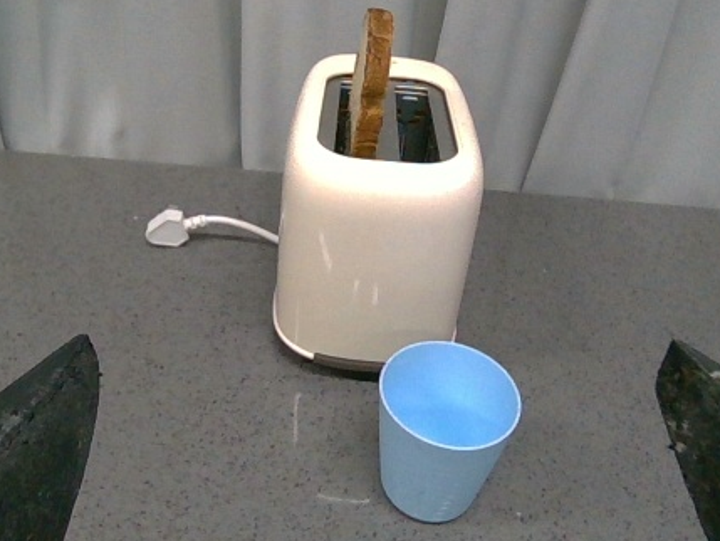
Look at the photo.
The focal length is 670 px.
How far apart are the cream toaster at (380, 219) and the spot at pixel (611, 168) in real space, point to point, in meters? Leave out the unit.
0.399
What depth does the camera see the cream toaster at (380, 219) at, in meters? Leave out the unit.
0.409
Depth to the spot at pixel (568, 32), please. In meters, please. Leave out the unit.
0.635
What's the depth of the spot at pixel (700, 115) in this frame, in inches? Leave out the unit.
26.7
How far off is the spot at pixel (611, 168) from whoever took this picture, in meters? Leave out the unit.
0.712
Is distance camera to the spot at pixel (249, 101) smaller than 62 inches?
yes
